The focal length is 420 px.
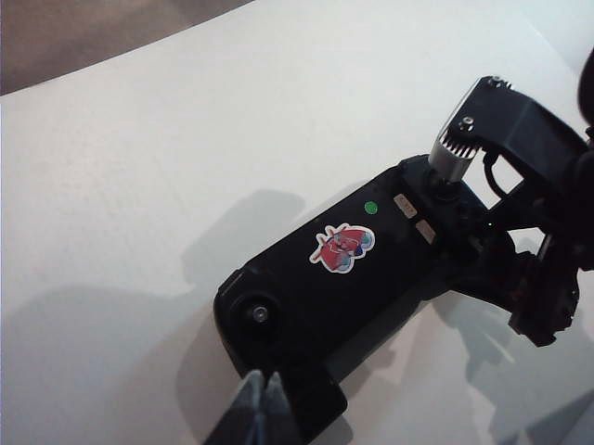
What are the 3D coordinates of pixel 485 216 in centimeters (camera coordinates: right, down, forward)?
(13.4, -0.5, 31.2)

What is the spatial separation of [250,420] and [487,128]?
202mm

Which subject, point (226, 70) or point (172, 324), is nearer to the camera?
point (172, 324)

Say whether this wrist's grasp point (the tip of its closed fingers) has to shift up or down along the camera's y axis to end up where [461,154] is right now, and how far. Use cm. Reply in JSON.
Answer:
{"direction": "up", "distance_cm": 7.6}

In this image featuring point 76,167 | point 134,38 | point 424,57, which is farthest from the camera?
point 134,38

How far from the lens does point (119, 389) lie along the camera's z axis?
252 millimetres

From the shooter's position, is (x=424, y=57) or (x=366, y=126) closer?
(x=366, y=126)

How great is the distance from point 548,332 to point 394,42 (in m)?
0.29

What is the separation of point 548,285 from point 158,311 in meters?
0.23

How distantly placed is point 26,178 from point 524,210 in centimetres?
31.7

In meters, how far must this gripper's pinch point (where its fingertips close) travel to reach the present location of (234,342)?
0.15

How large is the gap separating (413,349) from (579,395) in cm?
14.5

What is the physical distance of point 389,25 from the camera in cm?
40.8

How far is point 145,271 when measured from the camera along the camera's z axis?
0.28m

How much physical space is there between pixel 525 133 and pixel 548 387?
0.703 ft

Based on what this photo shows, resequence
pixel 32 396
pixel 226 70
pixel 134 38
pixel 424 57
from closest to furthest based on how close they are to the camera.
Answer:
pixel 32 396 → pixel 226 70 → pixel 424 57 → pixel 134 38

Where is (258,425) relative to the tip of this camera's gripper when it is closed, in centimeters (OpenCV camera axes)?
(0.0, 0.2, -1.1)

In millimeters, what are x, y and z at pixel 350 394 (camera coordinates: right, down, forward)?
(31, 117, 288)

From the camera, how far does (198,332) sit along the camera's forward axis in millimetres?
274

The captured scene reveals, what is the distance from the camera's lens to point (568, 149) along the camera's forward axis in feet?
0.76

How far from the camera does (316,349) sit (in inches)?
10.07

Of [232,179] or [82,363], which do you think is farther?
[232,179]

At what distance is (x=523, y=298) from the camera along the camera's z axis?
0.24 meters

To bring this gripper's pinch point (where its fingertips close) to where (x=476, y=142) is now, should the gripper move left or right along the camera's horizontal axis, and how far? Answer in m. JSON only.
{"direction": "right", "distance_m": 0.103}

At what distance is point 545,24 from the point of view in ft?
1.54

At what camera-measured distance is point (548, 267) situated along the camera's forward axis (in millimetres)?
236

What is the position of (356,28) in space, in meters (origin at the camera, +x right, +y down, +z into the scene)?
(0.049, -0.183, 0.396)
